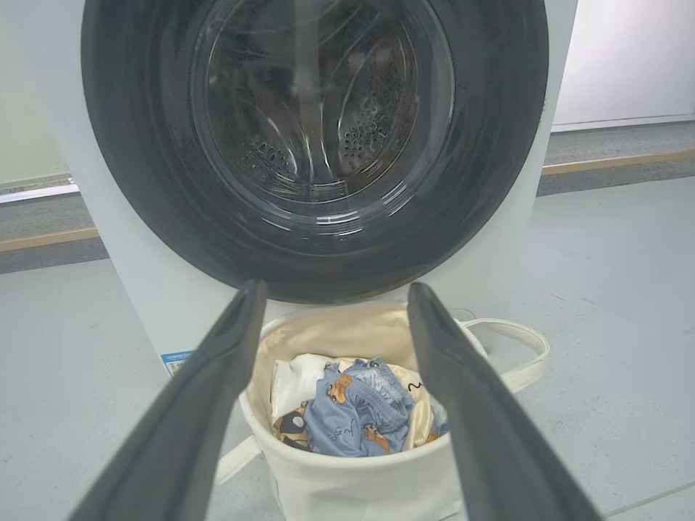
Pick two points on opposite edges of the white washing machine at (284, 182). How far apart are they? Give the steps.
Physical size ~ 58.3 cm
Edge pixels: (77, 182), (537, 182)
Apparent size = 537 - 77 = 460 px
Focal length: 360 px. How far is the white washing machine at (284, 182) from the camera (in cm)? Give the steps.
Distance from the camera = focal length * physical size / apparent size = 360 * 58.3 / 460 = 45.6 cm
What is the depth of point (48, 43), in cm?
32.3
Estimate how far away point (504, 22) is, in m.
0.359
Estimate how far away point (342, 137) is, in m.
0.482
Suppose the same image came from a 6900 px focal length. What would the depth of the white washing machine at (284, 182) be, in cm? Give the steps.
Distance from the camera = focal length * physical size / apparent size = 6900 * 58.3 / 460 = 874.5 cm
